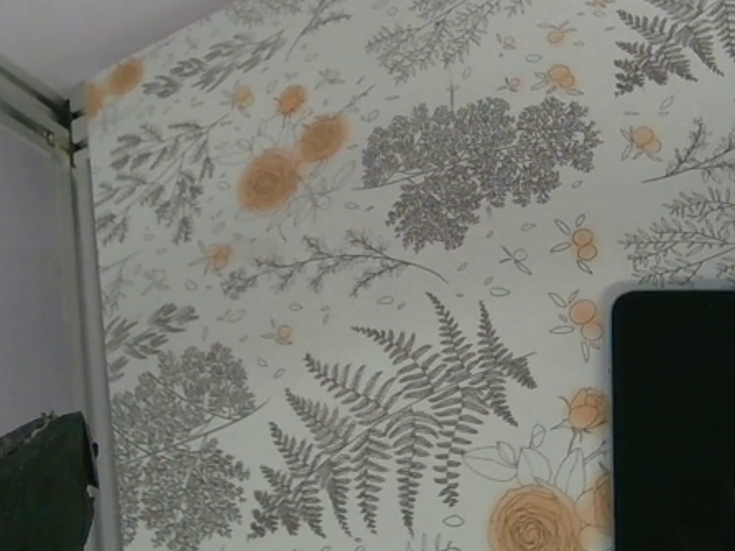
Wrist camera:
Q1. Tell me how much farther the gripper must advance to line up with the black phone.
a) 449 mm
b) 164 mm
c) 271 mm
A1. b

Q2. distance from fingertips to the floral table cover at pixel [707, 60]?
a) 522 mm
b) 324 mm
A2. b

Q3. Does the black phone appear on the left or right relative to the tool tip?
a) right
b) left
A3. a

